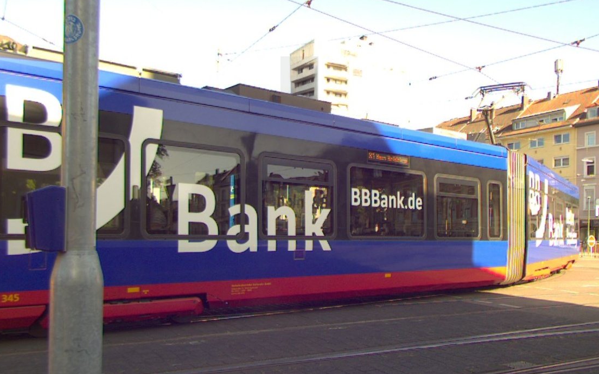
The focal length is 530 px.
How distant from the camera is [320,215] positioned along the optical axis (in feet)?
28.9

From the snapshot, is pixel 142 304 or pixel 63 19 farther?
pixel 142 304

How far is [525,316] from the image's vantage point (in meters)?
8.22

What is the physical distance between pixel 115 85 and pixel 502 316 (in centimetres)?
652

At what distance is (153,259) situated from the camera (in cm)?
702

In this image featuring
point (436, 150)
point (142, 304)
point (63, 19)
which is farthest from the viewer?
point (436, 150)

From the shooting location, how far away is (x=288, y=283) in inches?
329

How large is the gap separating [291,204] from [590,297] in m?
6.79

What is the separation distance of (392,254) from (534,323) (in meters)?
2.83

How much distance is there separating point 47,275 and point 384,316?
15.3 feet

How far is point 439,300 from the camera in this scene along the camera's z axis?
395 inches

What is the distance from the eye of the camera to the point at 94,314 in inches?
257

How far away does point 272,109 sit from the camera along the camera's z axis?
833cm

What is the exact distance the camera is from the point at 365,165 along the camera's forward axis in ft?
31.1

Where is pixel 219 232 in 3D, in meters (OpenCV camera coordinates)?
(-1.15, 0.64, 7.67)

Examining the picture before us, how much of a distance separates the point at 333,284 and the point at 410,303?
173 cm

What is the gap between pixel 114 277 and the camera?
669 centimetres

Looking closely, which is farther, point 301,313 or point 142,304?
point 301,313

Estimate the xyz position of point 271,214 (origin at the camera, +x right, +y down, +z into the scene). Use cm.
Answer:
(-42, 42, 818)

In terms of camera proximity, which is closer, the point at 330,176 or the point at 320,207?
the point at 320,207

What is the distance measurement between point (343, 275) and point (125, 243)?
381 cm

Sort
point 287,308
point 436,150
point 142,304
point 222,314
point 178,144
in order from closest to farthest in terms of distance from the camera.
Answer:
point 142,304 < point 178,144 < point 222,314 < point 287,308 < point 436,150

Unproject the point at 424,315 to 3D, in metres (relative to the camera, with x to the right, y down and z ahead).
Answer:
(1.90, 1.89, 8.00)
